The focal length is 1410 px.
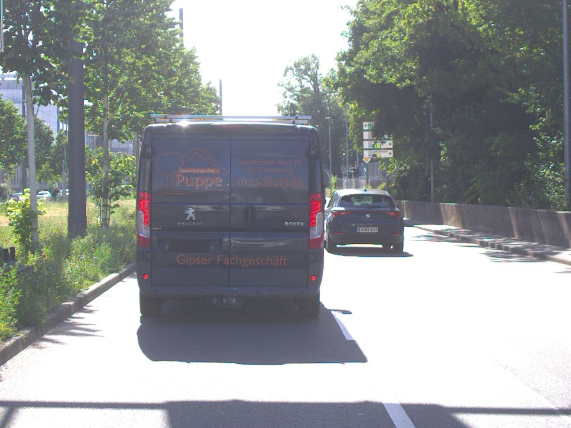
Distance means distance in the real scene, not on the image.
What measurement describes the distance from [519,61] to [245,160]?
30.3 m

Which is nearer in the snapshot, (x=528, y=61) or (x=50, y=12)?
(x=50, y=12)

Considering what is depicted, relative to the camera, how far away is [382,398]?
32.5 feet

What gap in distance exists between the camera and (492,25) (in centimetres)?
4440

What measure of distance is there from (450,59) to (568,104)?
1899 centimetres

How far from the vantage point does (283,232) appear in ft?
47.5

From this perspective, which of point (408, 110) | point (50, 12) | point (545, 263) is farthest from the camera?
point (408, 110)

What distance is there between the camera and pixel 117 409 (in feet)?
30.7

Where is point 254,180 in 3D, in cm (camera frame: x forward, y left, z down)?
(1441, 31, -35)

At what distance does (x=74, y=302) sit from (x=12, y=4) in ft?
15.5

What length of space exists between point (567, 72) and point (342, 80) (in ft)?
109

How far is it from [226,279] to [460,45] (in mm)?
42083

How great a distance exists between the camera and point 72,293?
16623 mm

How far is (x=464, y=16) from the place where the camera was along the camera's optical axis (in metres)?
43.9

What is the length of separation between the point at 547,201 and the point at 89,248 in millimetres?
17510

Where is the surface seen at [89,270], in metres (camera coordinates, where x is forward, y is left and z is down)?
(19.44, 2.73, 0.78)

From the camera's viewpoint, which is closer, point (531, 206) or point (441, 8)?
point (531, 206)

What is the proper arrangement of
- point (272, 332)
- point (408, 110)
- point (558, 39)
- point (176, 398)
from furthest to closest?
point (408, 110), point (558, 39), point (272, 332), point (176, 398)

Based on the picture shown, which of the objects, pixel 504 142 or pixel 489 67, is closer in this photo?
pixel 504 142

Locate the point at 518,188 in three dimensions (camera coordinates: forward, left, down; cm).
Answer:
(4538, -749, -82)

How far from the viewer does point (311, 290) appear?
47.6ft

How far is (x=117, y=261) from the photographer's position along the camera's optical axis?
21.8m

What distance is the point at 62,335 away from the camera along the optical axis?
13.6 m
